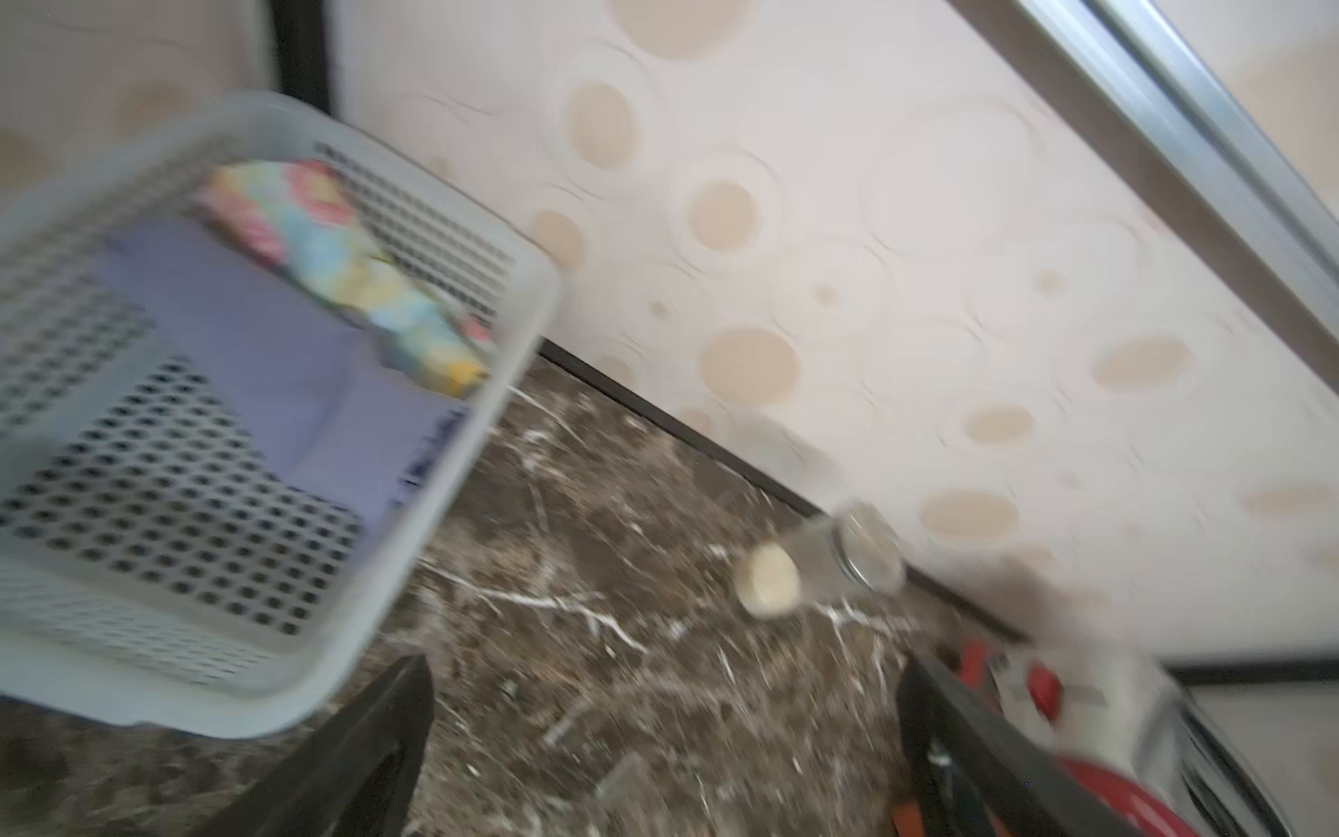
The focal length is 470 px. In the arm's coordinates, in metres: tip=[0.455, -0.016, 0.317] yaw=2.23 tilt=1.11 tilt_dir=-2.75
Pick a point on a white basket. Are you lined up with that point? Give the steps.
White basket: pixel (188, 612)
Going straight down, the gripper lands at: (450, 723)
Offset right in the picture ≈ -0.162 m
Offset up in the picture ≈ 0.052 m
Picture right, in the arm's axes = (cos(yaw), sin(yaw)) = (cos(2.23), sin(2.23)) = (-0.612, 0.790)
Picture up, in the arm's axes = (-sin(yaw), cos(yaw)) = (-0.790, -0.612)
Move = offset right × picture right + offset up × picture up = -0.162 × (-0.612, 0.790) + 0.052 × (-0.790, -0.612) = (0.058, -0.160) m
New position = tip + move = (0.455, -0.016) + (0.058, -0.160) = (0.513, -0.176) m
Distance to move = √(0.058² + (-0.160)²) = 0.170 m
Lined up (within 0.02 m)? 0.170 ≥ 0.02, so no
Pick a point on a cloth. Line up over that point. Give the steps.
Cloth: pixel (281, 207)
Going straight down, the gripper lands at: (450, 723)
Offset right in the picture ≈ -0.192 m
Offset up in the picture ≈ 0.288 m
Picture right, in the arm's axes = (cos(yaw), sin(yaw)) = (cos(2.23), sin(2.23)) = (-0.612, 0.790)
Picture up, in the arm's axes = (-sin(yaw), cos(yaw)) = (-0.790, -0.612)
Move = offset right × picture right + offset up × picture up = -0.192 × (-0.612, 0.790) + 0.288 × (-0.790, -0.612) = (-0.110, -0.328) m
New position = tip + move = (0.455, -0.016) + (-0.110, -0.328) = (0.345, -0.344) m
Distance to move = √((-0.110)² + (-0.328)²) = 0.346 m
Lined up already (within 0.02 m)? 0.346 ≥ 0.02, so no
